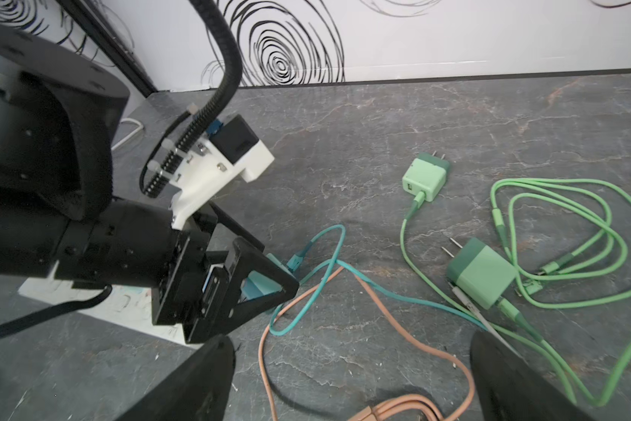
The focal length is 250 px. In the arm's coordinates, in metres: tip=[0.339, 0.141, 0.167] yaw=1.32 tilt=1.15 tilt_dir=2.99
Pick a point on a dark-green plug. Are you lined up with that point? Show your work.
Dark-green plug: pixel (481, 273)
Where the gripper would land, going straight down: (393, 386)
Offset right in the image ≈ 0.087 m
Offset up in the image ≈ 0.074 m
Image right, in the arm's axes = (cos(yaw), sin(yaw)) = (cos(1.32), sin(1.32)) = (0.248, 0.969)
Image up, in the arm's axes = (-sin(yaw), cos(yaw)) = (-0.969, 0.248)
Move = offset right × image right + offset up × image up = 0.087 × (0.248, 0.969) + 0.074 × (-0.969, 0.248) = (-0.050, 0.103) m
Goal = tip + move = (0.339, 0.141) + (-0.050, 0.103) = (0.289, 0.244) m
Length of the move = √((-0.050)² + 0.103²) = 0.114 m
Lined up (within 0.02 m)? 0.114 ≥ 0.02, so no
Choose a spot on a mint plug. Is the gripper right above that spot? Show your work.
Mint plug: pixel (424, 179)
Where the gripper would land, going straight down: (393, 386)
Offset right in the image ≈ 0.056 m
Offset up in the image ≈ 0.183 m
Image right, in the arm's axes = (cos(yaw), sin(yaw)) = (cos(1.32), sin(1.32)) = (0.248, 0.969)
Image up, in the arm's axes = (-sin(yaw), cos(yaw)) = (-0.969, 0.248)
Move = offset right × image right + offset up × image up = 0.056 × (0.248, 0.969) + 0.183 × (-0.969, 0.248) = (-0.163, 0.100) m
Goal = tip + move = (0.339, 0.141) + (-0.163, 0.100) = (0.176, 0.241) m
Length of the move = √((-0.163)² + 0.100²) = 0.191 m
Lined up (within 0.02 m)? 0.191 ≥ 0.02, so no
